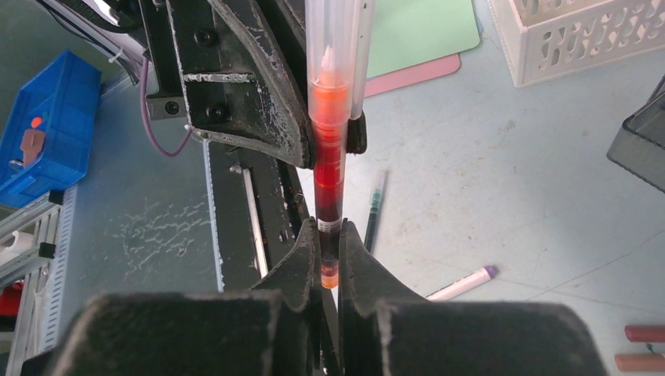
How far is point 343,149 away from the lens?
0.097 meters

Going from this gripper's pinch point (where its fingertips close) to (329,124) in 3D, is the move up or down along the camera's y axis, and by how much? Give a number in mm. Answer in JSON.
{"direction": "up", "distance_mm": 34}

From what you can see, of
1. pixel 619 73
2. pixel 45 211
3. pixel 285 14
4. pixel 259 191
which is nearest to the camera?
pixel 285 14

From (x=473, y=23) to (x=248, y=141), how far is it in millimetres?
447

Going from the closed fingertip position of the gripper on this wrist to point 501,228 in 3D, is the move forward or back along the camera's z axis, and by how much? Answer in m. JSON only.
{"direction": "forward", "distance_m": 0.199}

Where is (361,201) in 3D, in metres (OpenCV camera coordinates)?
(0.032, 0.017, 0.426)

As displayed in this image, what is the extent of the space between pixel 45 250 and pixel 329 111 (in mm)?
794

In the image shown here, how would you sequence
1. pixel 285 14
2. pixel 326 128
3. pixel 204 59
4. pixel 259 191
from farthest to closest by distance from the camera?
pixel 259 191
pixel 204 59
pixel 285 14
pixel 326 128

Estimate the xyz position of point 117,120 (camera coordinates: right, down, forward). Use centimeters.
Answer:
(-48.4, -15.1, 74.4)

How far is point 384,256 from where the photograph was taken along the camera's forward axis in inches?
15.28

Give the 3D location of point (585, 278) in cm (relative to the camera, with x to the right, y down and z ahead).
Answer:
(22.7, 8.2, 30.4)

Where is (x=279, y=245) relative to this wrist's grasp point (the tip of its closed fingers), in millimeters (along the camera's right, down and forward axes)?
(-72, 59, 300)

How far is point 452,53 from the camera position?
1.477 ft

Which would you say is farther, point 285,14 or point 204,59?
point 204,59

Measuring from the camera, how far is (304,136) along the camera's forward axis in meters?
0.093

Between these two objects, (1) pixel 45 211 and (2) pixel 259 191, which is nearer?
(2) pixel 259 191

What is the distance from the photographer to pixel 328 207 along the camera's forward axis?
113 mm

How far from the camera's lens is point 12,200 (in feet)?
2.299

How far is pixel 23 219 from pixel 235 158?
550 millimetres

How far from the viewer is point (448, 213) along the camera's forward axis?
1.237 feet

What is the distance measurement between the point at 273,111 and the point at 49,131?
800 millimetres

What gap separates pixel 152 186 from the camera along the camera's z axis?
1.981 feet

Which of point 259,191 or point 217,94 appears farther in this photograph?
point 259,191

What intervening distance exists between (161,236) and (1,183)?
455 millimetres

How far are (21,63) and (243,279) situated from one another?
1.304 m

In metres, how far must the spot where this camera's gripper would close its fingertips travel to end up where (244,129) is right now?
0.055

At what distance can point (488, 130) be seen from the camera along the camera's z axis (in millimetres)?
394
